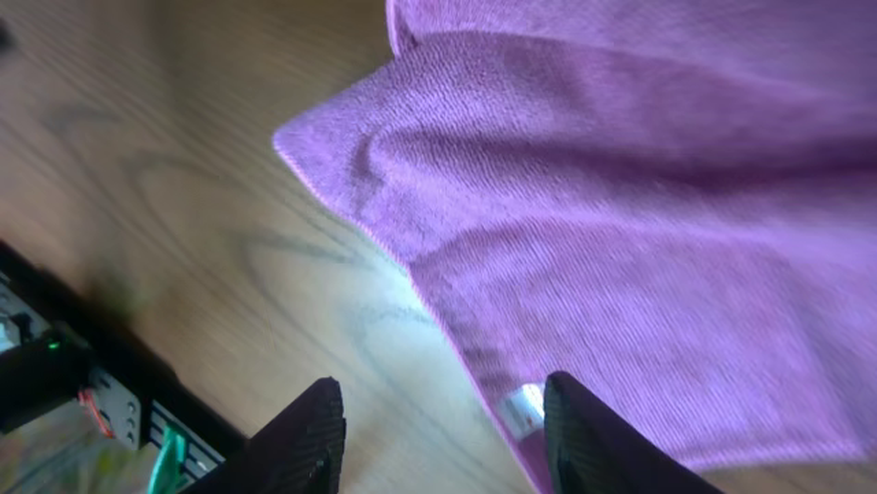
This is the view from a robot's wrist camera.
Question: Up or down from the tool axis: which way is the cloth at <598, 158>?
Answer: Move the gripper up.

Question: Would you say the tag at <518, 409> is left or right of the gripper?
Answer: Right, no doubt.

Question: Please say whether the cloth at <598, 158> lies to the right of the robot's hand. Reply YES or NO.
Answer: YES

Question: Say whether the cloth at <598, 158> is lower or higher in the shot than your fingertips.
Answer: The cloth at <598, 158> is higher in the shot.

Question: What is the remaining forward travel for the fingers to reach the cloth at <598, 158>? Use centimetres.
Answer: 10.3 cm forward.

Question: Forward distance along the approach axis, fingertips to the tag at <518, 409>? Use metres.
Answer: Approximately 0.100 m.

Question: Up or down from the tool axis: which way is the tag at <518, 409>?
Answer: Move down.

